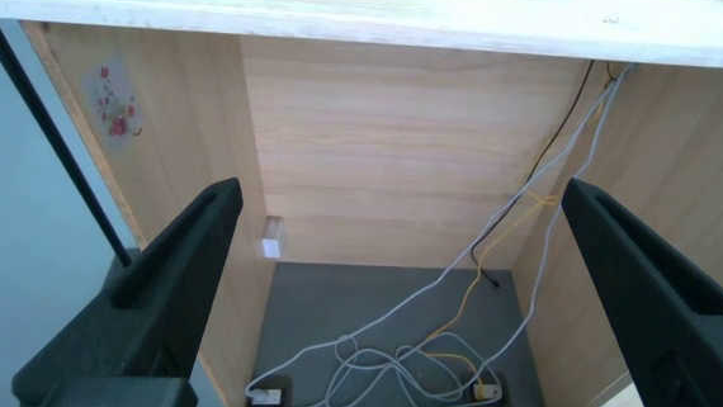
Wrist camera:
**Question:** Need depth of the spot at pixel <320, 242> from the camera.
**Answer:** I'd estimate 127.2 cm.

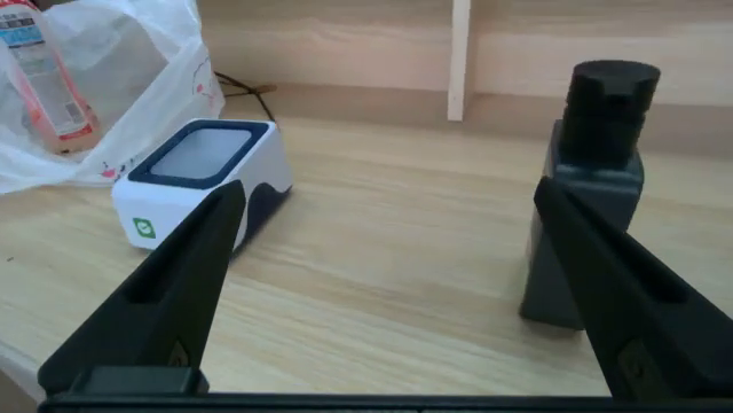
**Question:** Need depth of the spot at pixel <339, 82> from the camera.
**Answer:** I'd estimate 62.7 cm.

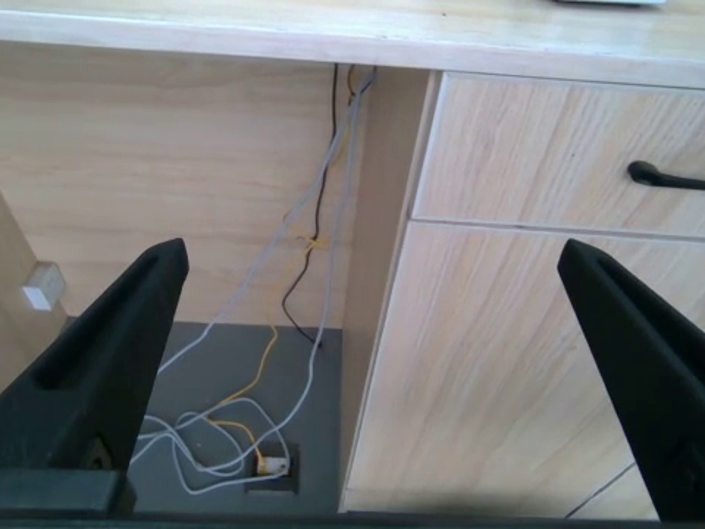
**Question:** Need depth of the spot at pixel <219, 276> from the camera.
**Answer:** I'd estimate 122.5 cm.

